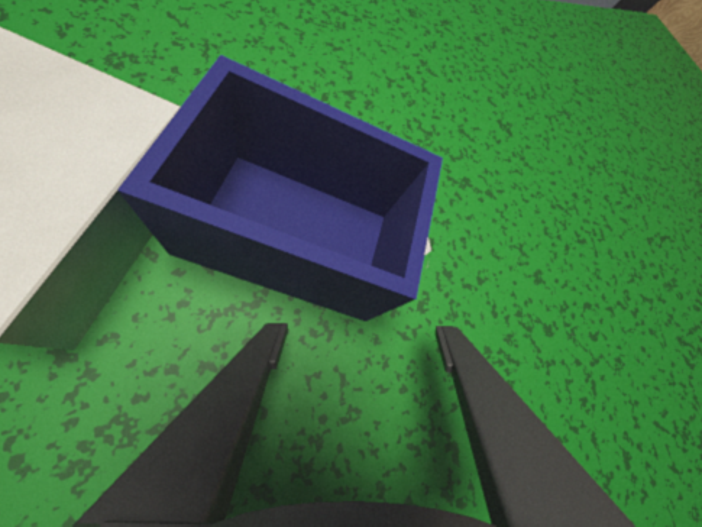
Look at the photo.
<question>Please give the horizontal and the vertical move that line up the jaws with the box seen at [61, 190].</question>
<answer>Left by 9.2 centimetres, then up by 6.2 centimetres</answer>
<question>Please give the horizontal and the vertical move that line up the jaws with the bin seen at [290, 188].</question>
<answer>Left by 3.8 centimetres, then up by 4.2 centimetres</answer>
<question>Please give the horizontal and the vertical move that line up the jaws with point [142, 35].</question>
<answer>Left by 12.2 centimetres, then up by 11.2 centimetres</answer>
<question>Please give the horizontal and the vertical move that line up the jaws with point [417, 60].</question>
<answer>Right by 4.1 centimetres, then up by 10.4 centimetres</answer>
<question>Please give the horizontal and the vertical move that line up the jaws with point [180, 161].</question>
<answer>Left by 6.0 centimetres, then up by 6.8 centimetres</answer>
